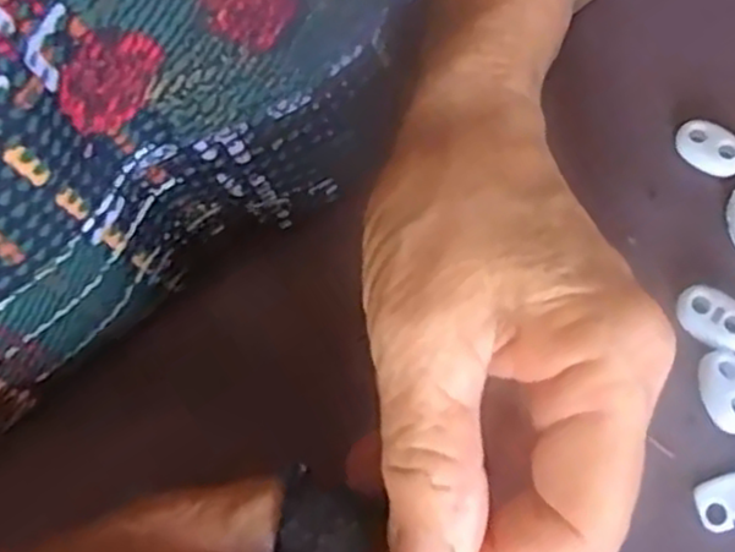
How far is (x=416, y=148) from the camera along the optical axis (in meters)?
0.192

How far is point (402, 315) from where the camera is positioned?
17.5 centimetres

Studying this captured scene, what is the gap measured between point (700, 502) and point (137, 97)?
0.170m

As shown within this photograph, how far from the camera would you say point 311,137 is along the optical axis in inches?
8.95

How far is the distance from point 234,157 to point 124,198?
1.11 inches

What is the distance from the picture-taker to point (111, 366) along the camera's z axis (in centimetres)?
28.4

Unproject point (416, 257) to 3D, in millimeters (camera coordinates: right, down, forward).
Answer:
(11, -4, 177)

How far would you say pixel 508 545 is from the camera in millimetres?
178

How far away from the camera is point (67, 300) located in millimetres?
223

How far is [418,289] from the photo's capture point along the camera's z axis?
0.175 meters

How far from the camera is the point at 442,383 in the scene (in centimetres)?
17.4

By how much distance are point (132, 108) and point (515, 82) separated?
92mm

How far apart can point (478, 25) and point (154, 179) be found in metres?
0.093

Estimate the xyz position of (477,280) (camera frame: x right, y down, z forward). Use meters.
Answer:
(0.024, 0.001, 0.174)

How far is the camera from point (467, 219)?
0.178 m

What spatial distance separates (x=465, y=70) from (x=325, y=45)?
3.7 cm

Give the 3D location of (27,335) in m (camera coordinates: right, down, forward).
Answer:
(-0.080, 0.013, 0.223)

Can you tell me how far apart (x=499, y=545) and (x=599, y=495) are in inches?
0.97
